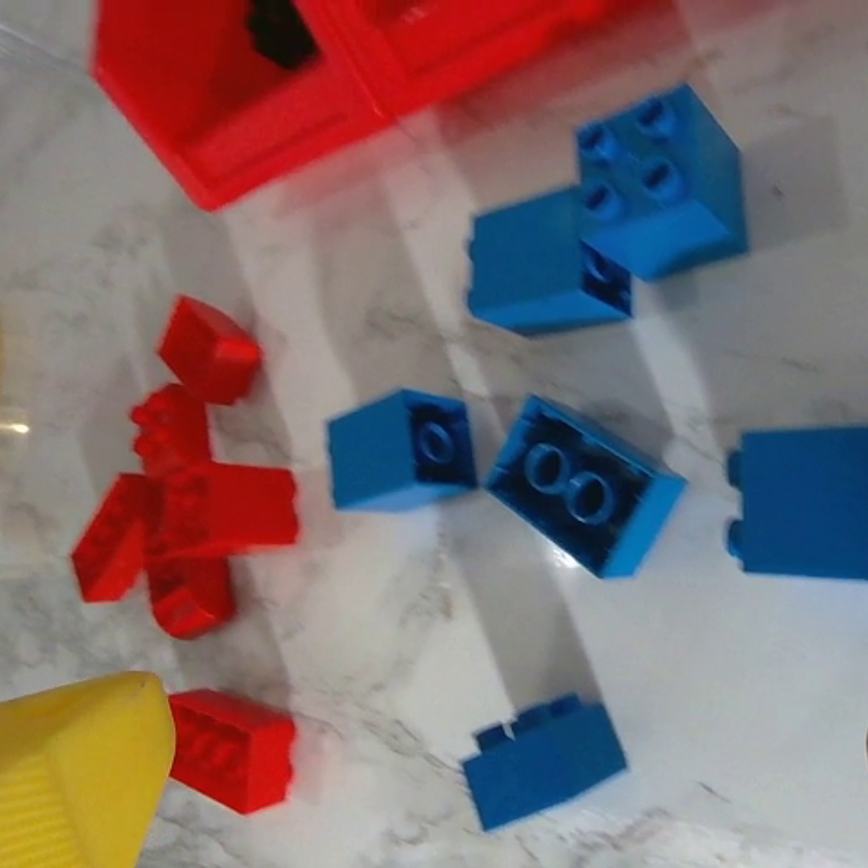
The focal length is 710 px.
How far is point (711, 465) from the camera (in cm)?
19.4
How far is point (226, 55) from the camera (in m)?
0.320
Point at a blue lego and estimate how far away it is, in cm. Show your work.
Position in the image: (839, 501)
Edges: (839, 427), (839, 577)
Apparent span = 577 - 427 = 150 px
Real span ≈ 3.1 cm
Distance = focal length · real span / apparent span = 710 · 3.1 / 150 = 14.7 cm
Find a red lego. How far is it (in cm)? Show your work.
Position in the image: (234, 742)
Edges: (225, 806), (234, 696)
Apparent span = √((234 - 225)² + (806 - 696)²) = 110 px
Real span ≈ 4.2 cm
Distance = focal length · real span / apparent span = 710 · 4.2 / 110 = 27.1 cm
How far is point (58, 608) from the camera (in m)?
0.419
